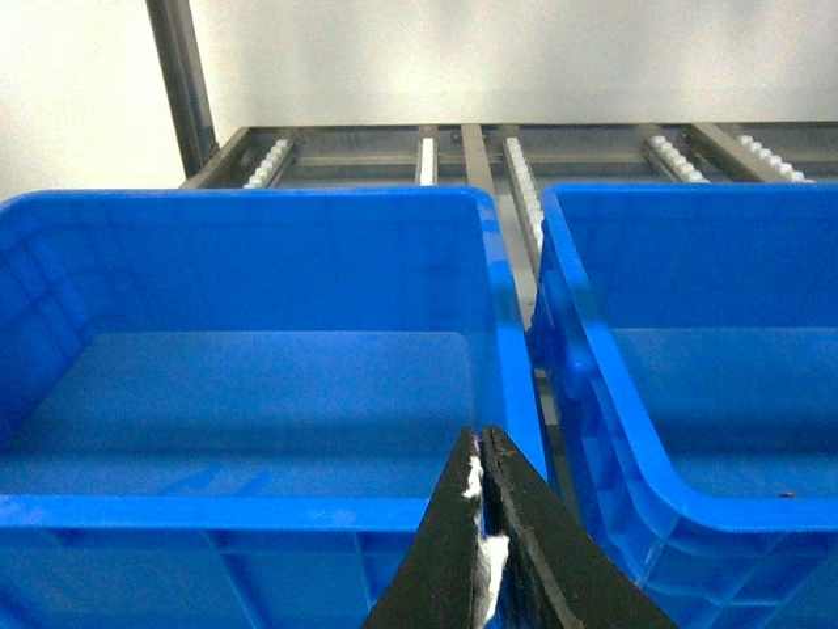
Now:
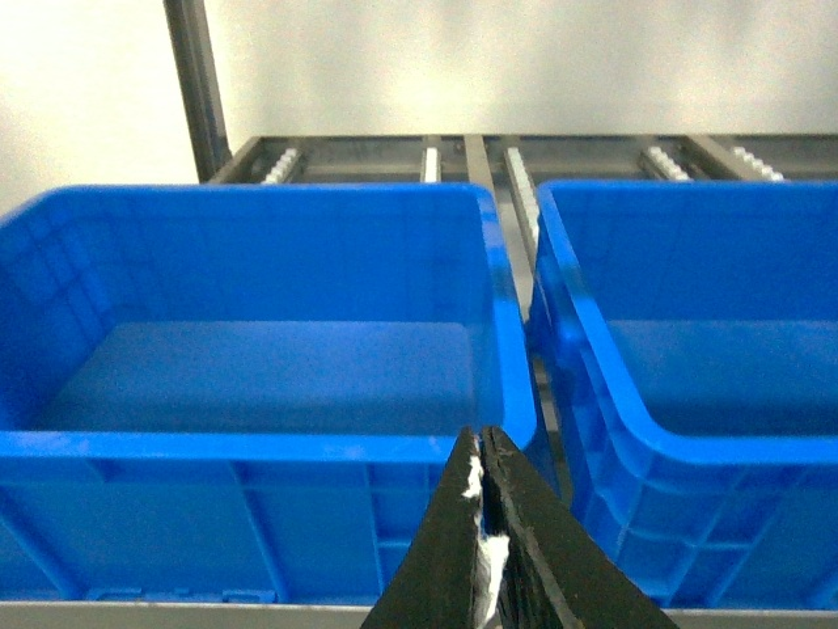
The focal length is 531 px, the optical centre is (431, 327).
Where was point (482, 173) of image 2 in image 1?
[480, 166]
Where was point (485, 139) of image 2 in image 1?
[483, 129]
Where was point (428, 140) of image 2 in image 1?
[424, 130]
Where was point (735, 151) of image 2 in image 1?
[742, 140]
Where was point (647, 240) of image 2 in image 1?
[657, 245]
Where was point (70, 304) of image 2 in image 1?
[44, 318]
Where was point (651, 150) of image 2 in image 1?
[655, 139]
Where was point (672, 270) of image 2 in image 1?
[683, 276]
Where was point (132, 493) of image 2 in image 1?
[98, 558]
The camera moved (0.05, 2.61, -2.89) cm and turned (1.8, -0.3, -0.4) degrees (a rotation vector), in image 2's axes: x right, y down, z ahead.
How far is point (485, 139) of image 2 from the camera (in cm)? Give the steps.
In image 1: (483, 129)
Lens distortion: small
Corrected for the turn = (483, 129) rotated by (-1.8, 0.3, 0.4) degrees = (487, 148)
Shift in y = 148 − 139 = 9 px, too small to triangulate
Depth by eye ≈ 108.8 cm
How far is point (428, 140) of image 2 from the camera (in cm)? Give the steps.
In image 1: (424, 130)
Lens distortion: small
Corrected for the turn = (424, 130) rotated by (-1.8, 0.3, 0.4) degrees = (428, 149)
Shift in y = 149 − 140 = 9 px, too small to triangulate
Depth by eye ≈ 108.4 cm
